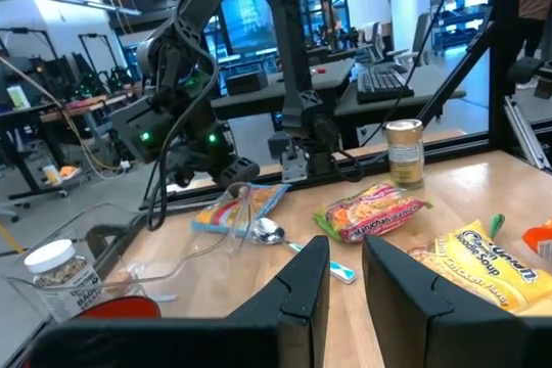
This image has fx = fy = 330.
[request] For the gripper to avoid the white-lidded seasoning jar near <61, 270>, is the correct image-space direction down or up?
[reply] up
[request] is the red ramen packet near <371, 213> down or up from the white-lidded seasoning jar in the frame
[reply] up
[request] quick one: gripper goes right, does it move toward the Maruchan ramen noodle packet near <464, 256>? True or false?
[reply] true
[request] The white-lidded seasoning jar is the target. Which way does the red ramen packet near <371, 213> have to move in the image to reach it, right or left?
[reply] left
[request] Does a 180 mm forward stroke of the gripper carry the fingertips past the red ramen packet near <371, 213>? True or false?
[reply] false
